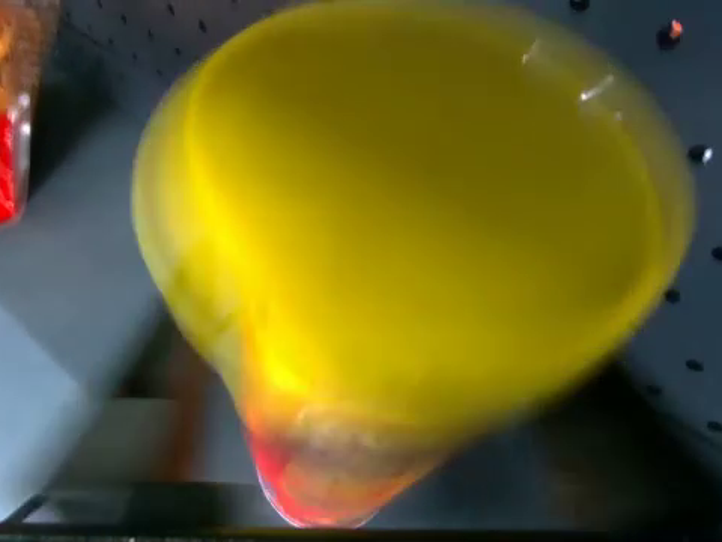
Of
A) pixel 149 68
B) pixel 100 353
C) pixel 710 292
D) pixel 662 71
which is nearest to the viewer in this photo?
pixel 662 71

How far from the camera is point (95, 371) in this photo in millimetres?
255

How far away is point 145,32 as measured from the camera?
1.031 ft

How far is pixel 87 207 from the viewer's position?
323mm

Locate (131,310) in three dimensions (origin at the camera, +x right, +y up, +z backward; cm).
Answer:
(-13.4, -2.4, -28.0)

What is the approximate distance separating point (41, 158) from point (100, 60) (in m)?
0.086

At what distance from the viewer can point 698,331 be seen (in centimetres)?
19.7

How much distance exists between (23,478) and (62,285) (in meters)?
0.112

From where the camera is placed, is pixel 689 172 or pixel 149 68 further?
pixel 149 68

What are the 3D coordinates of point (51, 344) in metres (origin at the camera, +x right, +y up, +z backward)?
(-0.172, -0.041, -0.262)

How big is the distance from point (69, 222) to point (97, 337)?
3.73 inches

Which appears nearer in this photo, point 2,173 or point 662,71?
point 662,71

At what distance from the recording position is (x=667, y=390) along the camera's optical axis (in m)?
0.222

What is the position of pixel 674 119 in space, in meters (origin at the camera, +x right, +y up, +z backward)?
(0.094, 0.046, -0.158)

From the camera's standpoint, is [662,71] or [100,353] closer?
[662,71]

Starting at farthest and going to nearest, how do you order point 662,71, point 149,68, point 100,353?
1. point 149,68
2. point 100,353
3. point 662,71

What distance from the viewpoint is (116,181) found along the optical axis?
33.9cm

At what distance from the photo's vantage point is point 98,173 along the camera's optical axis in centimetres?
34.1

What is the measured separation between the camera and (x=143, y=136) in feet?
1.182

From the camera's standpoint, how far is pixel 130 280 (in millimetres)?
292

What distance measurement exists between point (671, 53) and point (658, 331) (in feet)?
0.356

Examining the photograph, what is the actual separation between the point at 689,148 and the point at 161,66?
0.300 m

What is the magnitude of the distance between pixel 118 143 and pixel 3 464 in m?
0.232
